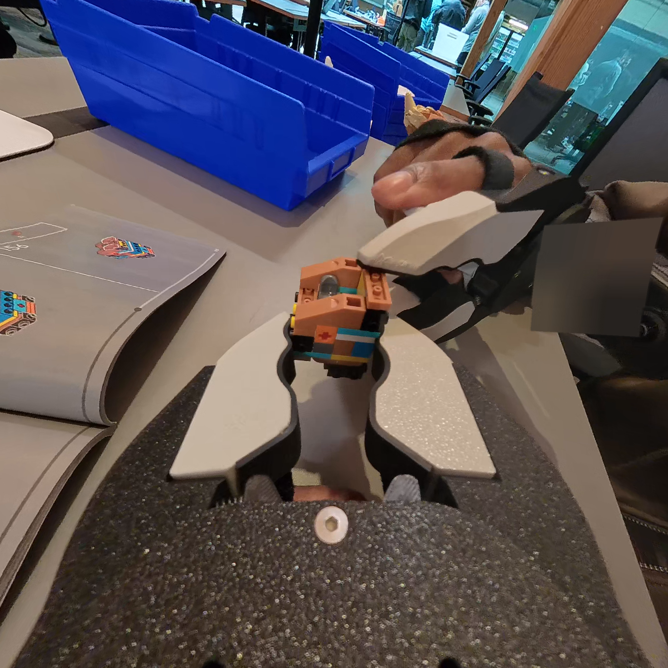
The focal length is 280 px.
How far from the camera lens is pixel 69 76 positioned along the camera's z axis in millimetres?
380

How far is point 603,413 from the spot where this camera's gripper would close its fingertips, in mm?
304

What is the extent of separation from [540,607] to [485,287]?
157 millimetres

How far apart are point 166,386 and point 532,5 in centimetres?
703.0

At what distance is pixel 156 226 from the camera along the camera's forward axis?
24.5 centimetres

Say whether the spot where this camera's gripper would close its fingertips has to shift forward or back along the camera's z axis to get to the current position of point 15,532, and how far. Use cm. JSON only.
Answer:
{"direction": "back", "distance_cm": 4.4}

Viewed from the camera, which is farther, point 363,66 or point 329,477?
point 363,66

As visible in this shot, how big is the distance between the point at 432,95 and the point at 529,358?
82.8 cm

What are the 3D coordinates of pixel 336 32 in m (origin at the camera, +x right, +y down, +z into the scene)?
(0.006, -0.723, 0.671)

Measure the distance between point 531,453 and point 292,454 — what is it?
0.058 meters

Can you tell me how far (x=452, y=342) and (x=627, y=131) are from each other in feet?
2.696

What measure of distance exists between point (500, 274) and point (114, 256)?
249 mm

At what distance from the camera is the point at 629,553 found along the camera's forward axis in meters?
0.178

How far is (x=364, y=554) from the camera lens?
0.152ft

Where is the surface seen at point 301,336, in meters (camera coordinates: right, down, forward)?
(-0.012, 0.001, 0.107)

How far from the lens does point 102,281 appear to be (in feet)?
0.530

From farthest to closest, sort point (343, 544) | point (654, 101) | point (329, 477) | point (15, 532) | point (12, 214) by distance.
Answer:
point (654, 101) > point (12, 214) > point (329, 477) > point (15, 532) > point (343, 544)

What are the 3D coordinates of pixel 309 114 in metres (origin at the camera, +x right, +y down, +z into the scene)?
(-0.036, -0.322, 0.411)

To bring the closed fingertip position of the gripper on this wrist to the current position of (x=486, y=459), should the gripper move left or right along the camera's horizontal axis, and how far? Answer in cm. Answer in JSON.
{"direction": "right", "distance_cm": 3.6}

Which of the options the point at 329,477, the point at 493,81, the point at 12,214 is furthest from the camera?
the point at 493,81

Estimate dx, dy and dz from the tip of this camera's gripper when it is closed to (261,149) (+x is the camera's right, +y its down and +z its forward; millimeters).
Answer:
(-71, -173, 132)

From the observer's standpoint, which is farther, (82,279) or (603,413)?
(603,413)

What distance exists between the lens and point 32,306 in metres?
0.133

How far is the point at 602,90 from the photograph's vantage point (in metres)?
3.682

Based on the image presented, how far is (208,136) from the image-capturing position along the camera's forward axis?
0.290 m

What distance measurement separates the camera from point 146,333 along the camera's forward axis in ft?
0.596

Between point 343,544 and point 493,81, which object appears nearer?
point 343,544
